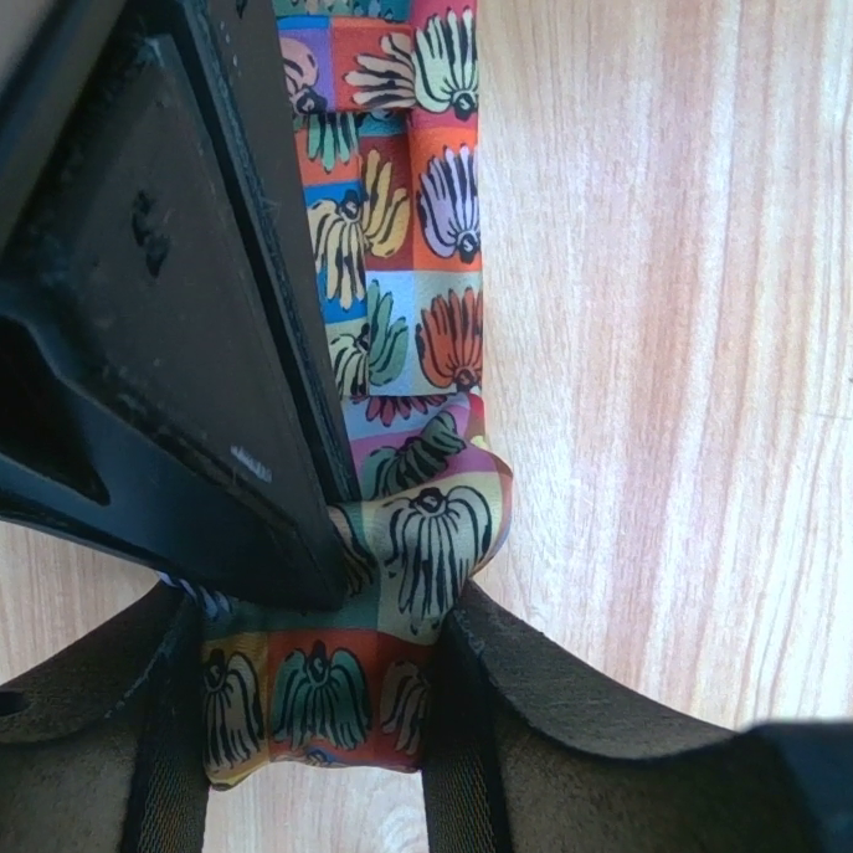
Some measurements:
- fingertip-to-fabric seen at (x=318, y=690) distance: 3.6 centimetres.
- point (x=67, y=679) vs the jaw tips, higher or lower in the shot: Lower.
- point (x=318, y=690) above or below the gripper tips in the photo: Below.
